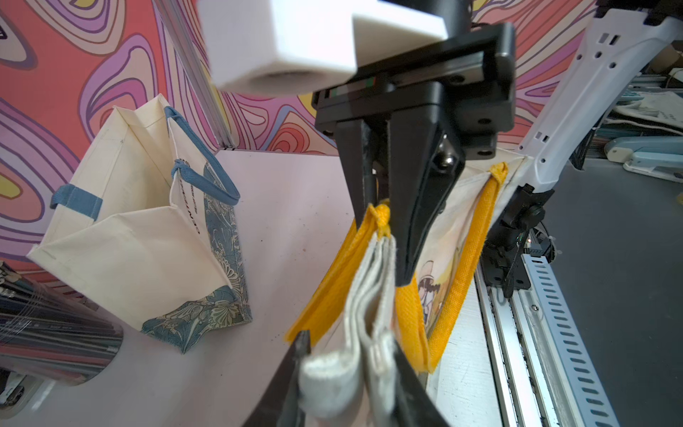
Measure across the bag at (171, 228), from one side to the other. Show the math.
Actual size: about 27.2 cm
Edges: (114, 314), (217, 161)
Size in the image = sqrt((217 - 114)^2 + (314 - 161)^2) = 184 px
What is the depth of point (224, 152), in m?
0.751
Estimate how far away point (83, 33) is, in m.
0.446
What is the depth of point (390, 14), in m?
0.077
